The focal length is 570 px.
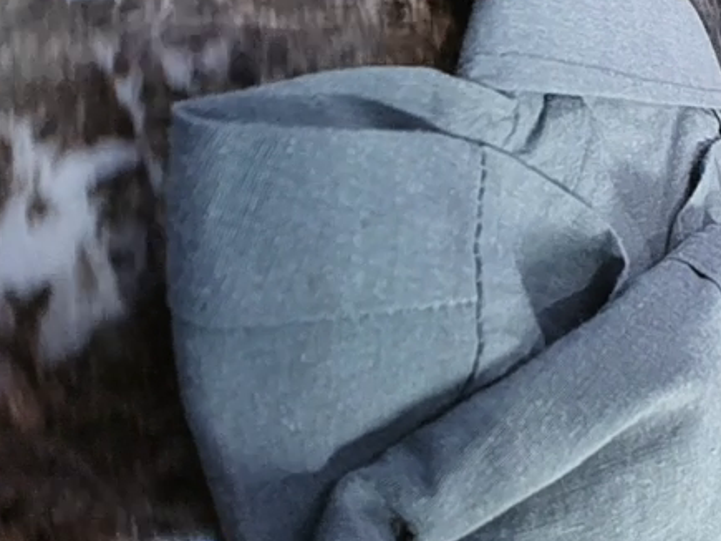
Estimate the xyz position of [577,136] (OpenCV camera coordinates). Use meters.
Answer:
(0.047, -0.029, 0.116)

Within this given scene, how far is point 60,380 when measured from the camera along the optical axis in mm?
65

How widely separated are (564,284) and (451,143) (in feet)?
0.147

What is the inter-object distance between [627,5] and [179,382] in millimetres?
135

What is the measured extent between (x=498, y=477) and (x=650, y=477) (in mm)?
42

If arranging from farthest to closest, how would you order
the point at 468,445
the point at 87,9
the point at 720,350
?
1. the point at 720,350
2. the point at 468,445
3. the point at 87,9

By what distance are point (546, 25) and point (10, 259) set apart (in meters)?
0.100

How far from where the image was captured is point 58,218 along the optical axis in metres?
0.064

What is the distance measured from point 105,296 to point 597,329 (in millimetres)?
89

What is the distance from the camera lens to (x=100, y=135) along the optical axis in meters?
0.066

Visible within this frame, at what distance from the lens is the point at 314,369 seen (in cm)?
7.9

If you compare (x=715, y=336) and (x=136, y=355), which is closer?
(x=136, y=355)

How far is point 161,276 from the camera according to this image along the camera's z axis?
7.3 centimetres

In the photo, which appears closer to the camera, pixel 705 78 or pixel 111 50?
pixel 111 50

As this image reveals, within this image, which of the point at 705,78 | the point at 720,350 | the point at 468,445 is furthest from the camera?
the point at 705,78

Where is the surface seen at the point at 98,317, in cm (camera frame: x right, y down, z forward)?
(-3.4, 0.6, 6.8)

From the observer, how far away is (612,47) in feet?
0.388

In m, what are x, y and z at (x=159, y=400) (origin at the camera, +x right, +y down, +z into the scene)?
(-0.028, 0.018, 0.074)

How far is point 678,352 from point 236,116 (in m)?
0.100

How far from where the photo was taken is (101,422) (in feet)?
0.225

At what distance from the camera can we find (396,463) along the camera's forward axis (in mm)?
84

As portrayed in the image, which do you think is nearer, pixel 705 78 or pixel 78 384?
pixel 78 384

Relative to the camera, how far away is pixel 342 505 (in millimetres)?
78
